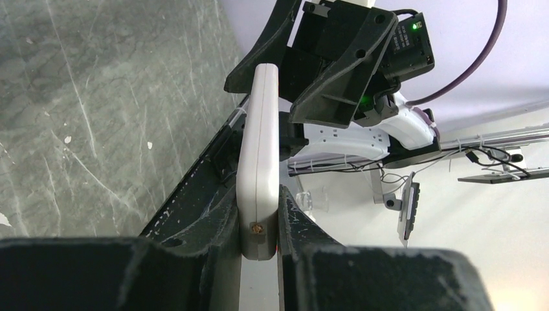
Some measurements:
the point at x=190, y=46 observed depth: 0.50 m
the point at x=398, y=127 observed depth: 0.47 m
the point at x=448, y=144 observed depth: 0.77 m
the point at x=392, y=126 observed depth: 0.46 m
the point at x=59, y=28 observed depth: 0.28 m
